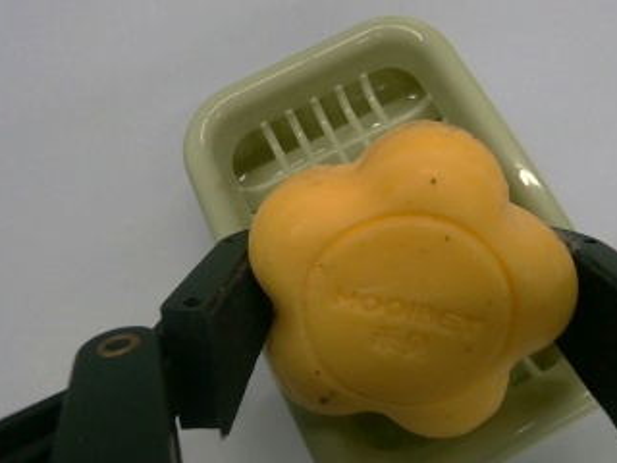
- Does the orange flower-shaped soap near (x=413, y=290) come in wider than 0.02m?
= Yes
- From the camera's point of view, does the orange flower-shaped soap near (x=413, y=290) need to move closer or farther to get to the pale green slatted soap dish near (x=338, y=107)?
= farther
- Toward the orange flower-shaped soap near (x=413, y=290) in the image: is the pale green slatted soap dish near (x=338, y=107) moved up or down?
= down
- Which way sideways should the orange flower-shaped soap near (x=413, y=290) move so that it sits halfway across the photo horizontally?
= left
